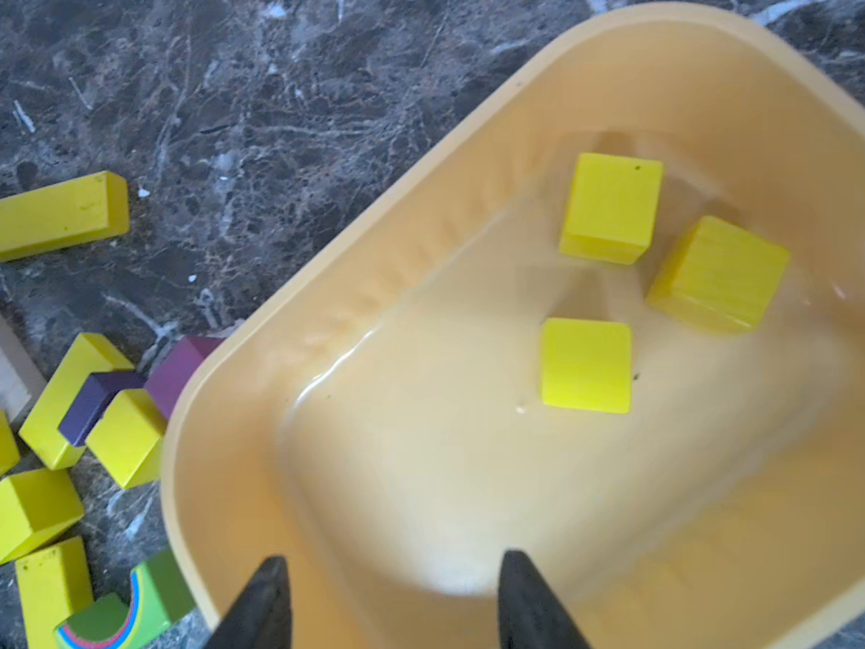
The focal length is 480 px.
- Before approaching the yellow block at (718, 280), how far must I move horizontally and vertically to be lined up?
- 11.0 centimetres to the right, 2.1 centimetres up
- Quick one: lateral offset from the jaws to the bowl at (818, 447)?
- 14.8 centimetres to the right
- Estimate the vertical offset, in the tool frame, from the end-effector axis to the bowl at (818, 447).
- 2.9 centimetres down
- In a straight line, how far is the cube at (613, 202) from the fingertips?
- ~14.3 centimetres
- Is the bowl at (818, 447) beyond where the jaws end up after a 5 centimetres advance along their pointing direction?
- yes
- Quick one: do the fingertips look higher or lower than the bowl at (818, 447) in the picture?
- lower
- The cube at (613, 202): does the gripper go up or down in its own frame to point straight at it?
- up
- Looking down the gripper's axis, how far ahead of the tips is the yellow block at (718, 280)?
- ~9.0 centimetres
